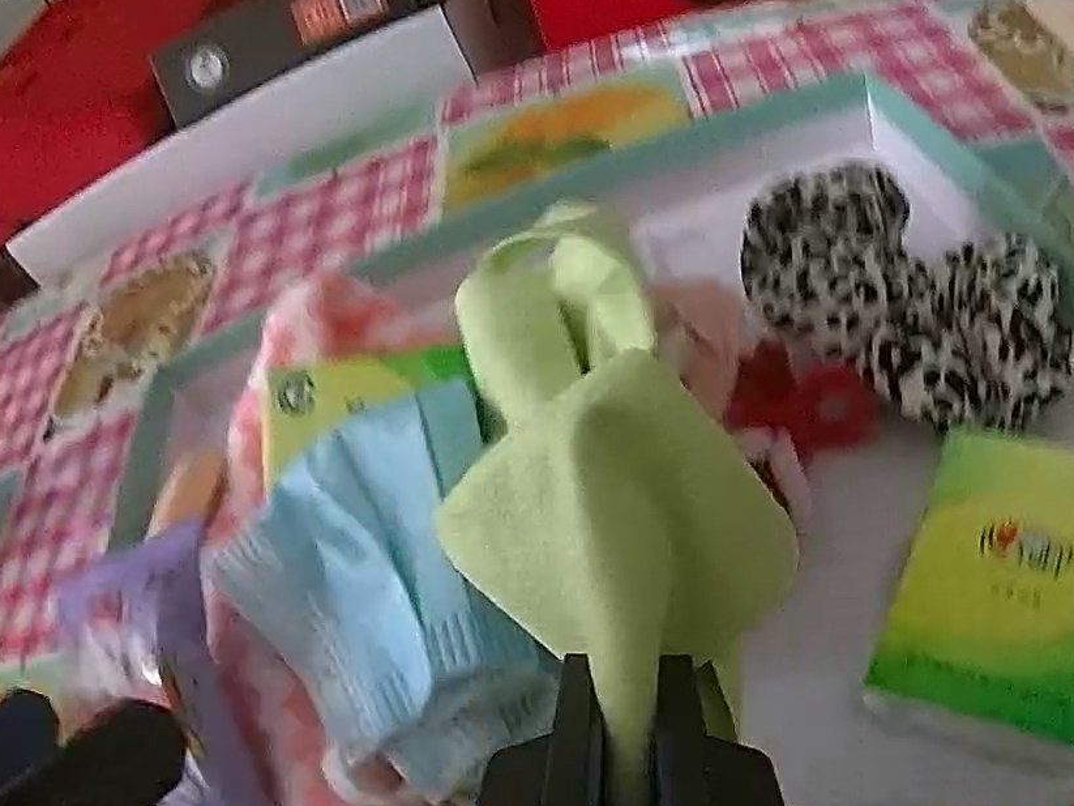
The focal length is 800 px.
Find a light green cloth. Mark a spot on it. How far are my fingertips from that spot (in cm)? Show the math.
Where the fingertips would meet: at (617, 688), depth: about 12.9 cm
Light green cloth: at (613, 521), depth: about 11.0 cm
Ahead = object depth - fingertip depth = 11.0 - 12.9 = -1.9 cm
Right of the fingertips: about -0.1 cm
Down from the fingertips: about -2.9 cm
Distance = sqrt(ahead^2 + right^2 + down^2) = sqrt((-1.9)^2 + (-0.1)^2 + (-2.9)^2) = 3.5 cm
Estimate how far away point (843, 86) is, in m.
0.25
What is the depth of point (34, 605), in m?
0.28
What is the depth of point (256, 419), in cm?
22.4
